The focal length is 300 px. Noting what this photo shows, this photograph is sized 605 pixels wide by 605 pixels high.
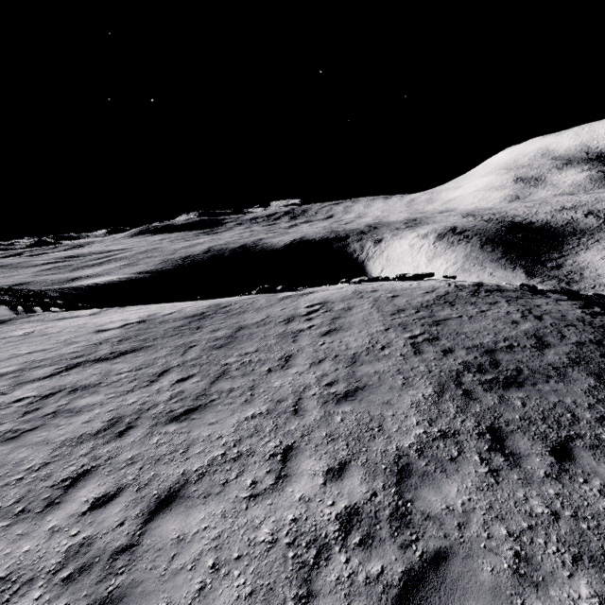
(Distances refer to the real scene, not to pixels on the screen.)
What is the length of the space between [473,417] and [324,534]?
4.04m

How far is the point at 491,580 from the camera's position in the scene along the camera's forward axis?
3.71 m

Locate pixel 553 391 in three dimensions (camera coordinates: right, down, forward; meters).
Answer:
(6.01, 2.14, 7.25)

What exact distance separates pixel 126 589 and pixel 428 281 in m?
19.7

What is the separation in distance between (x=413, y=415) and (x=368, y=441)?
1.33 m

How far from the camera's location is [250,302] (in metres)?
17.1

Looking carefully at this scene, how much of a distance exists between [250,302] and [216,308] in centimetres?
194

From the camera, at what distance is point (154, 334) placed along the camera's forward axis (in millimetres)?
13742

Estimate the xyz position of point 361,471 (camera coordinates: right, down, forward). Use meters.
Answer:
(1.05, 3.01, 5.39)

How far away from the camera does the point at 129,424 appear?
24.3 ft

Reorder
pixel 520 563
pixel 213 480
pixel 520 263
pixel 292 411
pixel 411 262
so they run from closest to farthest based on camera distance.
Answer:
pixel 520 563 → pixel 213 480 → pixel 292 411 → pixel 520 263 → pixel 411 262

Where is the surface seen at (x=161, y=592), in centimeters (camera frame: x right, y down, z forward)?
(-183, 375, 392)

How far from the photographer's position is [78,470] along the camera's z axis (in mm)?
6145

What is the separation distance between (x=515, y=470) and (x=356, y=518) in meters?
2.90

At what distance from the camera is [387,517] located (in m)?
4.55

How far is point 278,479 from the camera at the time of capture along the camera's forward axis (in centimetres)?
539

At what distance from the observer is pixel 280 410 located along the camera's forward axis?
7.28 metres

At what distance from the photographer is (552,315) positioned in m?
11.9

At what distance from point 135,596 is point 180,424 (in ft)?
11.5

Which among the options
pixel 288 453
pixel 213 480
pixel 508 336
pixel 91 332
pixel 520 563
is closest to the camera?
pixel 520 563

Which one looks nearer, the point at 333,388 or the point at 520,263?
the point at 333,388

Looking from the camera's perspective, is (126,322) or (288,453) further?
(126,322)

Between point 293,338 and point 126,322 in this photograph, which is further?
point 126,322
